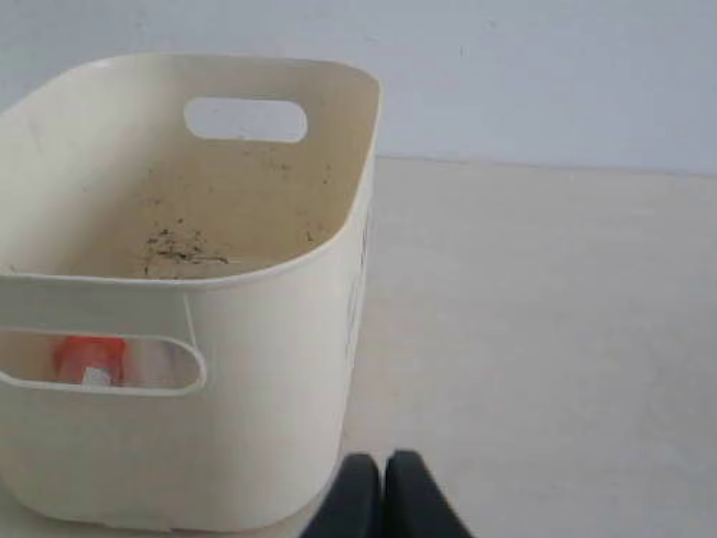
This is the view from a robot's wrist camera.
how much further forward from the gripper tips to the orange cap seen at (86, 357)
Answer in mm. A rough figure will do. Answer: 261 millimetres
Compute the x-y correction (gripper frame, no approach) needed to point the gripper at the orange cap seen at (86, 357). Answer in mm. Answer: 163 millimetres to the left, 88 millimetres down
